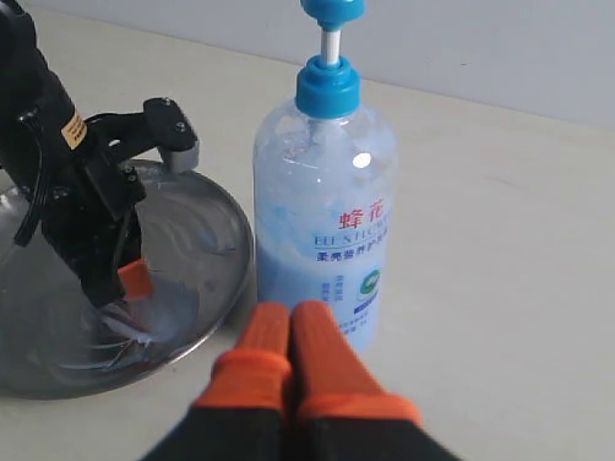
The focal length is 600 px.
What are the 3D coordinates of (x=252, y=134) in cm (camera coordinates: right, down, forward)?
(-6.0, -10.6, 65.4)

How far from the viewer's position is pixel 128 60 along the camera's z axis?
76.4cm

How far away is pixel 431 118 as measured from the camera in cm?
68.2

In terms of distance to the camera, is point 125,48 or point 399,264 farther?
point 125,48

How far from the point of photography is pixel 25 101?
1.121 ft

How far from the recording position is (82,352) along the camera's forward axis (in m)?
0.452

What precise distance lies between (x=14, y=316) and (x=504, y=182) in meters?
0.456

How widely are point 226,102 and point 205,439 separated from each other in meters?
0.660

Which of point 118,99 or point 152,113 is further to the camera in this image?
point 118,99

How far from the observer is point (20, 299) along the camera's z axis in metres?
0.487

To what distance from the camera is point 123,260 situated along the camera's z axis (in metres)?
0.418

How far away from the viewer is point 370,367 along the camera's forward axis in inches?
17.69

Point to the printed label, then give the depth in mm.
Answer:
(363, 249), 375 mm

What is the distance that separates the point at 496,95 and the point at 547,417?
0.392 metres

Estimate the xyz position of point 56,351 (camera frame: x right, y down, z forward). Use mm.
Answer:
(-186, 89, 452)

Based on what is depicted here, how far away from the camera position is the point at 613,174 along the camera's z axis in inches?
24.18

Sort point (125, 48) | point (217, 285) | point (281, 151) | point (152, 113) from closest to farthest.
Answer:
point (281, 151) < point (152, 113) < point (217, 285) < point (125, 48)

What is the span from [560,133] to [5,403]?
0.584 meters
